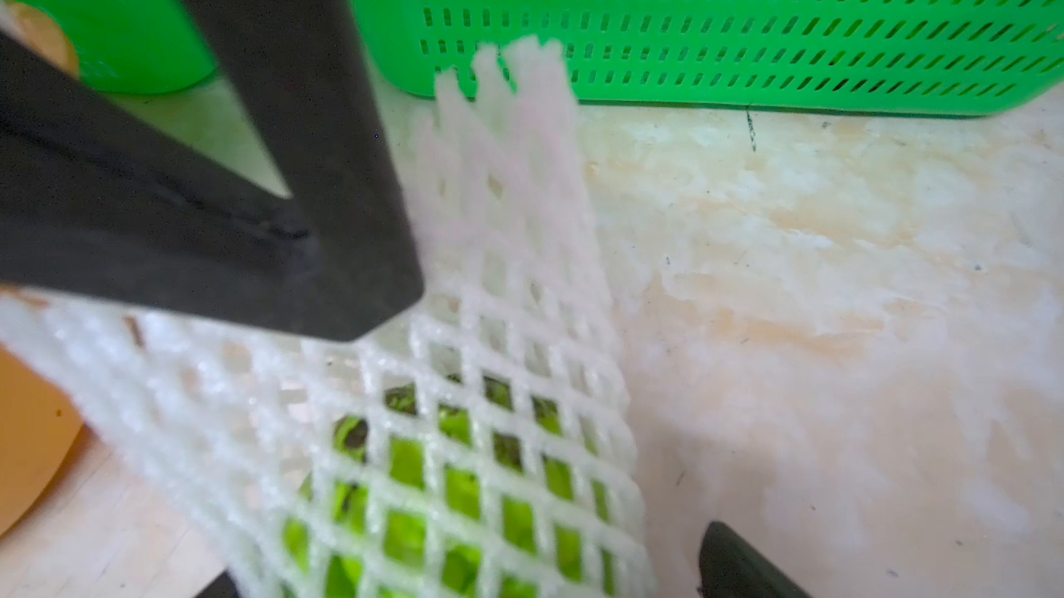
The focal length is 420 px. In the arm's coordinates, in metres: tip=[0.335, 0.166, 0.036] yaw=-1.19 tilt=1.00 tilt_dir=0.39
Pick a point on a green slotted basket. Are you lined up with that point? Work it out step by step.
Green slotted basket: at (821, 32)
Going straight down, the gripper lands at: (488, 559)
Error right in the picture: about 0.123 m
Error up in the picture: about 0.159 m
Picture right, in the arm's axes = (cos(yaw), sin(yaw)) = (cos(-1.19), sin(-1.19)) = (0.372, -0.928)
Picture up, in the arm's axes = (-sin(yaw), cos(yaw)) = (0.928, 0.372)
Move = error right * picture right + error up * picture up = 0.123 * (0.372, -0.928) + 0.159 * (0.928, 0.372) = (0.193, -0.055) m
Target = tip + move = (0.335, 0.166) + (0.193, -0.055) = (0.528, 0.111) m
Distance to move = sqrt(0.193^2 + (-0.055)^2) = 0.201 m
Lined up (within 0.02 m)? 0.201 >= 0.02, so no
